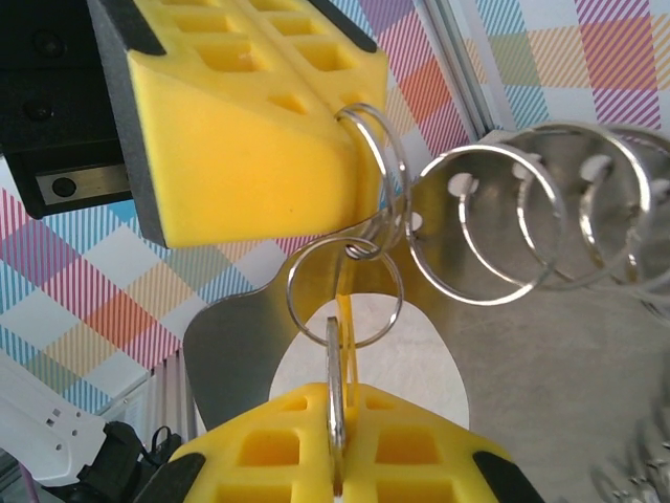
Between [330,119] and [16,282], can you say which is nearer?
[330,119]

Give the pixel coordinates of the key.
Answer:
[335, 392]

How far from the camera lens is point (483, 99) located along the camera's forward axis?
0.776m

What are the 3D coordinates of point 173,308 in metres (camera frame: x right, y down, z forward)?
(-0.289, 0.103, 0.757)

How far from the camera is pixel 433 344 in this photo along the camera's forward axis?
0.483m

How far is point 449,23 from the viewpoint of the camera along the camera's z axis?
705mm

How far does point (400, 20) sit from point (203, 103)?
2.471ft

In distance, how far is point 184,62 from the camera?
6.4cm

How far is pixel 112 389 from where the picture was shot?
779 millimetres

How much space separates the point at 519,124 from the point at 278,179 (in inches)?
31.07

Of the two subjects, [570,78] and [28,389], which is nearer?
[28,389]

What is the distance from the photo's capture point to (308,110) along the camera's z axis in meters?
0.064

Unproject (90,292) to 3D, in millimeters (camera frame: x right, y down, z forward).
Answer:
(-407, 68, 695)

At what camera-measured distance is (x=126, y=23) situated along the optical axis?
69mm

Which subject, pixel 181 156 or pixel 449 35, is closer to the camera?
pixel 181 156

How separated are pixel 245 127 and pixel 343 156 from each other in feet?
0.050

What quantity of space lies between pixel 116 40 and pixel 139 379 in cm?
82.9

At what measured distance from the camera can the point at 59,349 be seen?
2.344ft
